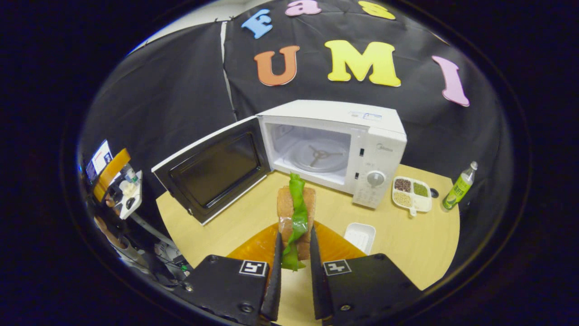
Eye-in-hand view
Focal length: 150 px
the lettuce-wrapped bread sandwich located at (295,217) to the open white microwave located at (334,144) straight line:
0.567 m
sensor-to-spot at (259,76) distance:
0.688 m
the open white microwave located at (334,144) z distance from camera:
0.626 m
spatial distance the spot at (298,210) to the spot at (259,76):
0.884 m
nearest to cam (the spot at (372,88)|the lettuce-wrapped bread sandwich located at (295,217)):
The lettuce-wrapped bread sandwich located at (295,217)
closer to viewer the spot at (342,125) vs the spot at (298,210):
The spot at (298,210)
